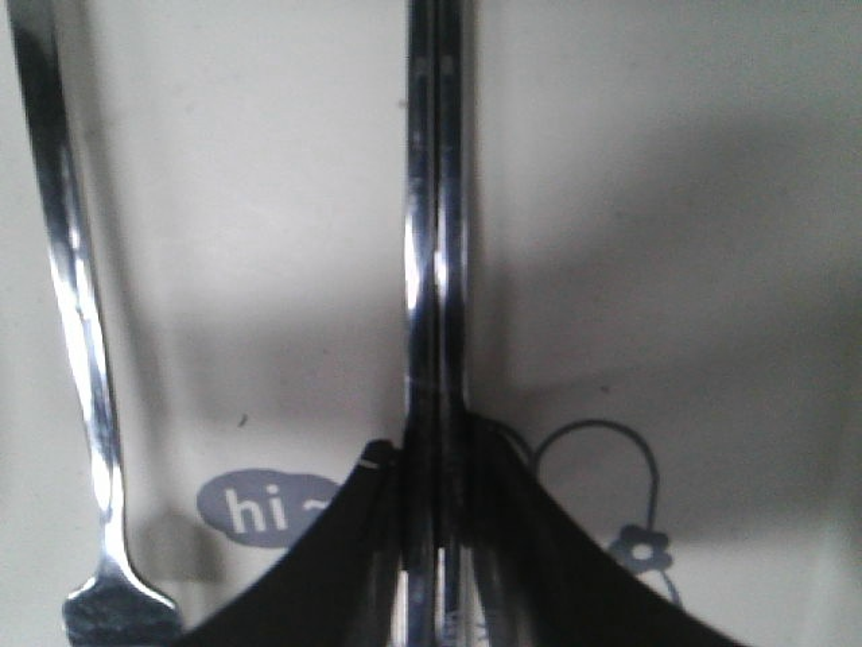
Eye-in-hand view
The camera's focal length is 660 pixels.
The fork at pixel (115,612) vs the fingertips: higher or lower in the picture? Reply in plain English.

In the picture, the fork at pixel (115,612) appears lower than the fingertips.

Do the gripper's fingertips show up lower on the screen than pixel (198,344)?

Yes.

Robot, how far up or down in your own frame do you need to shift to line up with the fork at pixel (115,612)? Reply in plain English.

Roughly 1.0 inches down.

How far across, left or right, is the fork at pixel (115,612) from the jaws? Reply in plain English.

2.4 inches left to line up with the fork at pixel (115,612).

